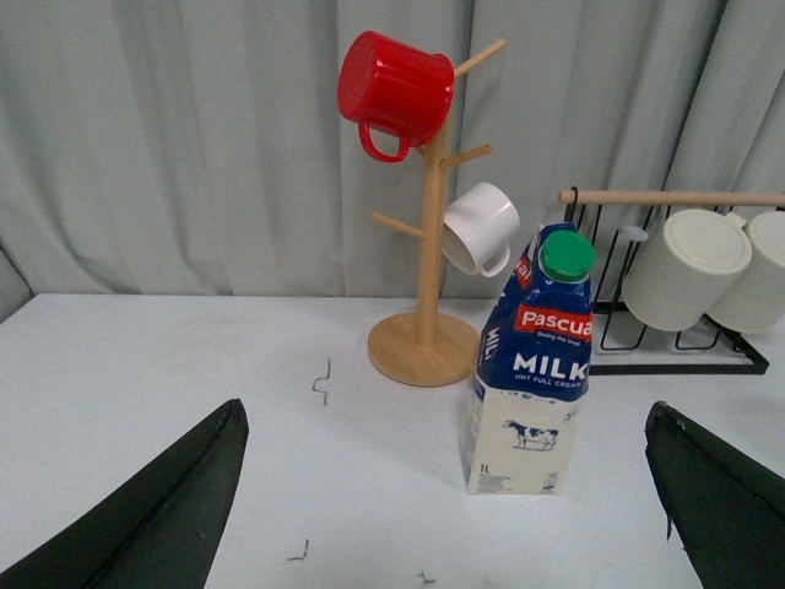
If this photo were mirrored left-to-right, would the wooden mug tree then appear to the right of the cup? yes
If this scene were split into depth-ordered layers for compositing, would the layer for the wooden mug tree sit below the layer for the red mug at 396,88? yes
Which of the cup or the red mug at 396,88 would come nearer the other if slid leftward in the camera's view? the cup
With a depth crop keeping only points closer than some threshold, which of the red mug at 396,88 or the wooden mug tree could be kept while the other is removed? the red mug
